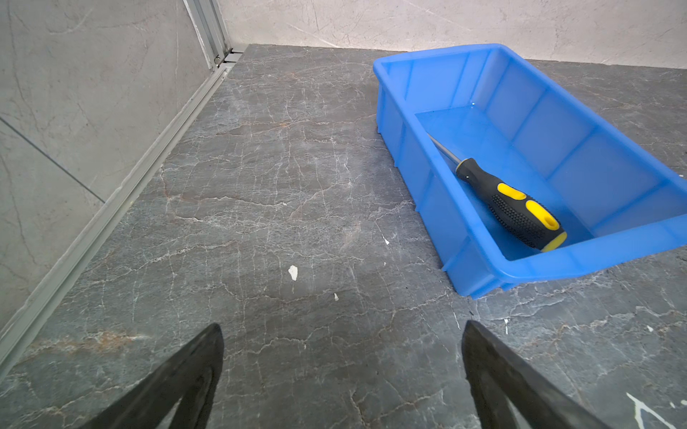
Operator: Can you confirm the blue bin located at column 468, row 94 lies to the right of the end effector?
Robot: yes
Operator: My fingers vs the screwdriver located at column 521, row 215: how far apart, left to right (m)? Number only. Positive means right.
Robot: 0.123
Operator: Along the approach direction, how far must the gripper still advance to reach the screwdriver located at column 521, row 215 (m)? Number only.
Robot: 0.081
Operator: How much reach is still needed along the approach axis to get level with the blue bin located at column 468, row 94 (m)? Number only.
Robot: 0.222
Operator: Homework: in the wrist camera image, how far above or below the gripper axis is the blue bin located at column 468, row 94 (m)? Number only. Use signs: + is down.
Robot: -0.074
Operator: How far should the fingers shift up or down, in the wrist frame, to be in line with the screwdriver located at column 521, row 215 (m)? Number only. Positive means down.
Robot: -0.010
